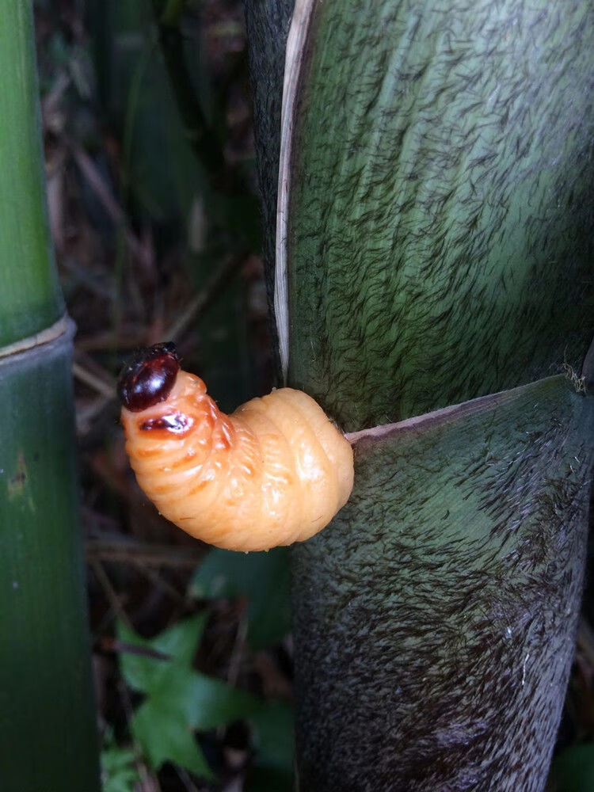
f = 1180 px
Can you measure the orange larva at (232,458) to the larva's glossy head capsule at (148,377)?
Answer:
1.6cm
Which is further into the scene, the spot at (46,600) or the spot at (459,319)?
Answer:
The spot at (46,600)
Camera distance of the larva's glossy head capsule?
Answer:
14.8cm
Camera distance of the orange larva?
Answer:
15.5cm
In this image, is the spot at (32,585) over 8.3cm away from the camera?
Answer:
Yes
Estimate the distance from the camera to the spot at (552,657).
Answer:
17.6cm
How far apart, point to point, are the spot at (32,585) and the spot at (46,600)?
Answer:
0.4cm
